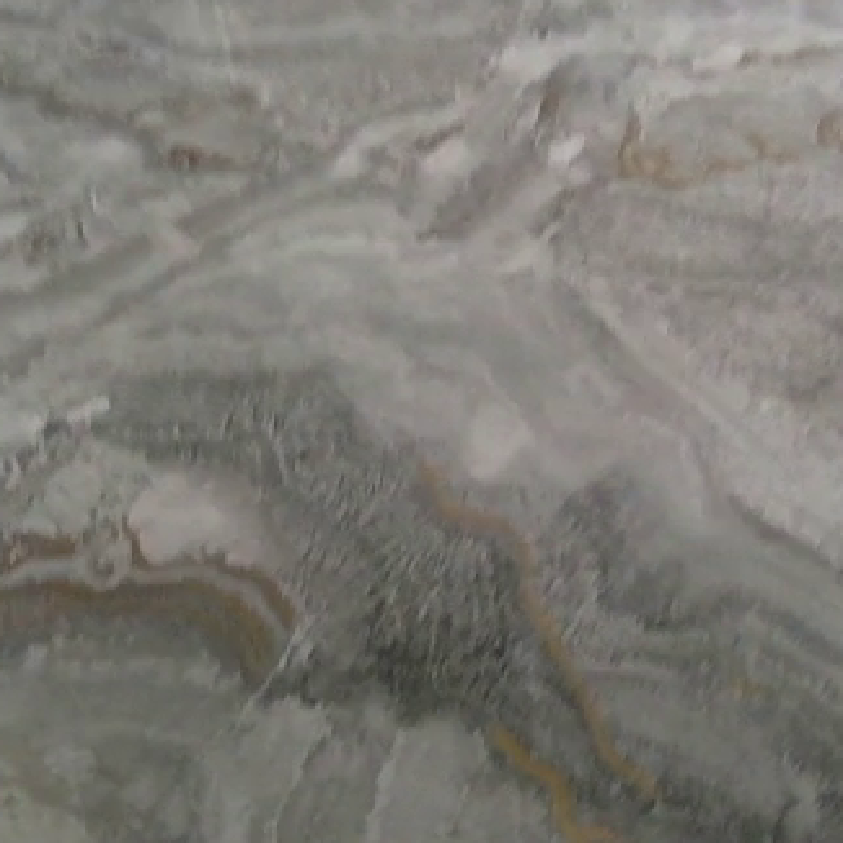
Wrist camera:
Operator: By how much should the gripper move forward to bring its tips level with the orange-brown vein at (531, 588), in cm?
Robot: Approximately 5.9 centimetres
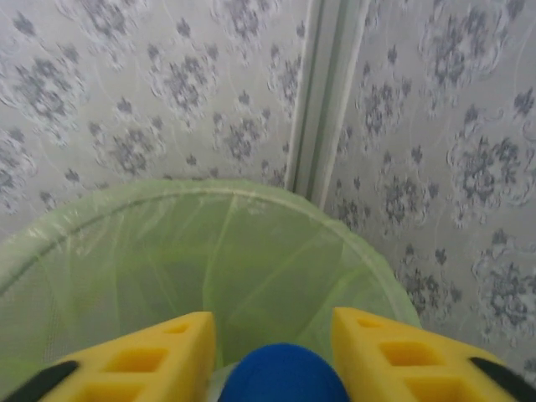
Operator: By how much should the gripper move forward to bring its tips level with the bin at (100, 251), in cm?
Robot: Approximately 15.7 centimetres
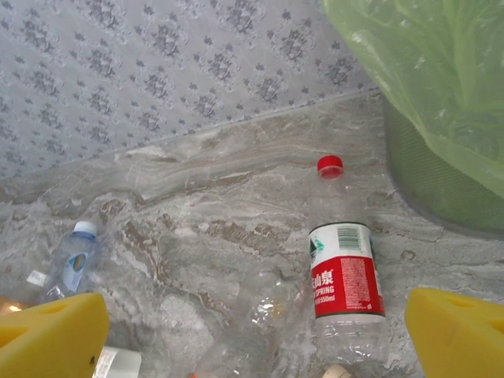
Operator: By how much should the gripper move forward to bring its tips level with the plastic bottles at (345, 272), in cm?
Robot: Approximately 16.0 centimetres
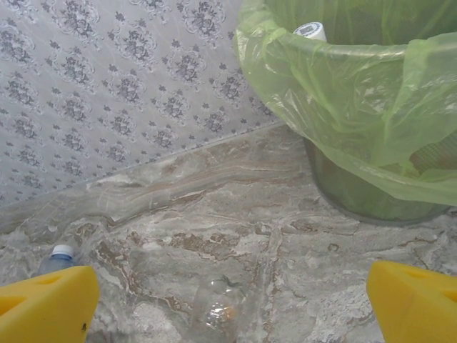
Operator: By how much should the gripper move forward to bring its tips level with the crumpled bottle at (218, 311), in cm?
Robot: Approximately 19.3 centimetres
